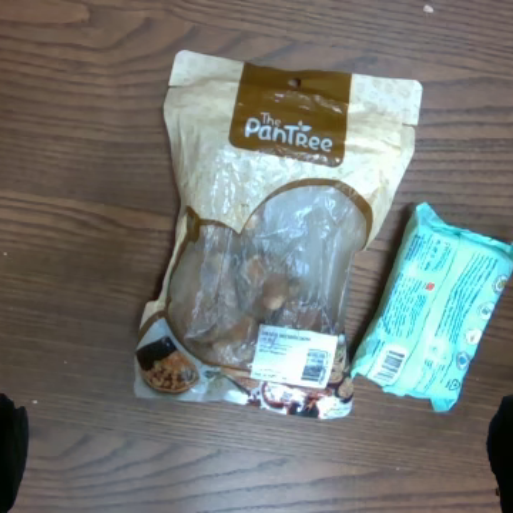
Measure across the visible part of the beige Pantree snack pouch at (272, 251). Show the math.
True size ≈ 21.6 cm
Edge pixels: (253, 403), (296, 71)
Size in pixels = sqrt((296 - 253)^2 + (403 - 71)^2) = 335 px
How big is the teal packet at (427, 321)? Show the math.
True size ≈ 11.6 cm
Edge pixels: (397, 393), (467, 231)
Size in pixels = sqrt((467 - 397)^2 + (393 - 231)^2) = 176 px
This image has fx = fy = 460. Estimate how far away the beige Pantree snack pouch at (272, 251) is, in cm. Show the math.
Depth = focal length * true size / size in pixels = 460 * 21.6 / 335 = 29.7 cm
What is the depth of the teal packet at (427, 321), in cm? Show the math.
Depth = focal length * true size / size in pixels = 460 * 11.6 / 176 = 30.3 cm
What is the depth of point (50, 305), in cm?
31.7
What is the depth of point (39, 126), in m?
0.302
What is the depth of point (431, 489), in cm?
34.2
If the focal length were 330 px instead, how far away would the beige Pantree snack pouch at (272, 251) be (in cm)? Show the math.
Depth = focal length * true size / size in pixels = 330 * 21.6 / 335 = 21.3 cm
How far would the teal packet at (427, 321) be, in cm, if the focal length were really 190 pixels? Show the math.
Depth = focal length * true size / size in pixels = 190 * 11.6 / 176 = 12.5 cm
